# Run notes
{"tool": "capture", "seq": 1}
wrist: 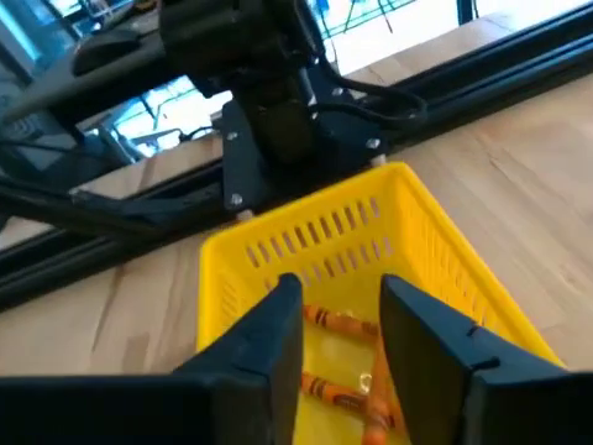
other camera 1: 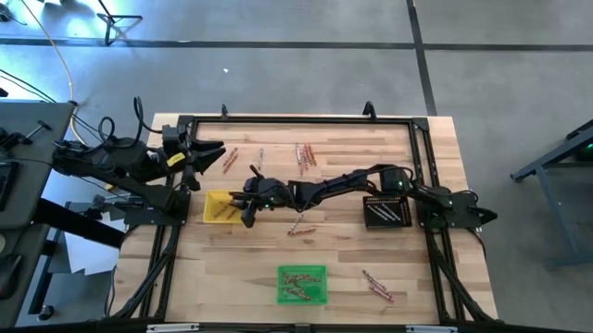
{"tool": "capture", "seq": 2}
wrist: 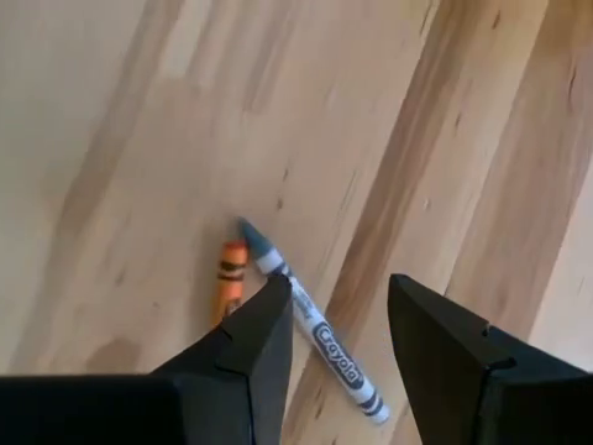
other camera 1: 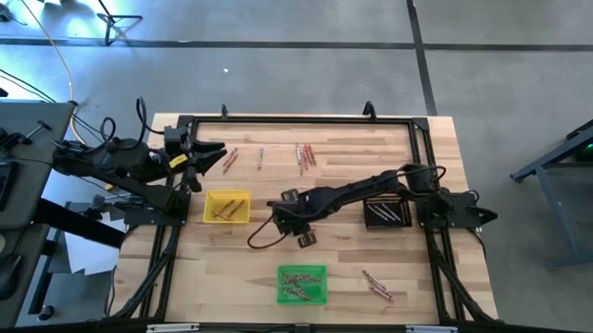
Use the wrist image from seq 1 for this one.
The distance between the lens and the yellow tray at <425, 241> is 18.6 centimetres.
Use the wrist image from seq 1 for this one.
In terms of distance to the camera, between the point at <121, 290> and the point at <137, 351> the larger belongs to the point at <121, 290>.
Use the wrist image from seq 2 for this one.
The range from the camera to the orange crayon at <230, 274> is 13.7 centimetres.
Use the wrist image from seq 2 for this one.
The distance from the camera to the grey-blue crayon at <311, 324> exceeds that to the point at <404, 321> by 5.3 centimetres.
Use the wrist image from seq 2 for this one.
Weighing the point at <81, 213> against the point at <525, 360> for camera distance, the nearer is the point at <525, 360>.
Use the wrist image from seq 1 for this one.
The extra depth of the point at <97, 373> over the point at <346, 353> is 5.5 centimetres.
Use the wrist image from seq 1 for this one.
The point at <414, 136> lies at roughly 30.3 centimetres from the camera.
